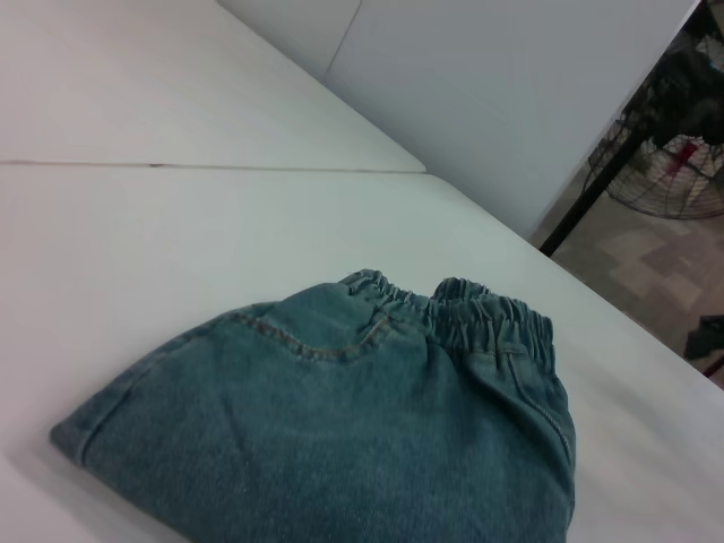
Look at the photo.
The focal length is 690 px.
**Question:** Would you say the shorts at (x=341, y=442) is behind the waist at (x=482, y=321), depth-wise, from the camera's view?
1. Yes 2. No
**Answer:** 2.

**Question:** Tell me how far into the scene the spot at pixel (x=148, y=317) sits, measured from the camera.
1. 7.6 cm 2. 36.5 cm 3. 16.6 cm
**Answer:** 2.

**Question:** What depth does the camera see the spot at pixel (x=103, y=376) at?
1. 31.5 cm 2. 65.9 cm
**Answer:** 1.

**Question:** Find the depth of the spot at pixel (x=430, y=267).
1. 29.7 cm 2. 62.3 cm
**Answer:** 2.

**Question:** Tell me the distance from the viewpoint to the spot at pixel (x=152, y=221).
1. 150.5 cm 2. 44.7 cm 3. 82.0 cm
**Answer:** 2.

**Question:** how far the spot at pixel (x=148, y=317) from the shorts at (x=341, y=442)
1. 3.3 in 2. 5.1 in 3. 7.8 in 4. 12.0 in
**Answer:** 2.

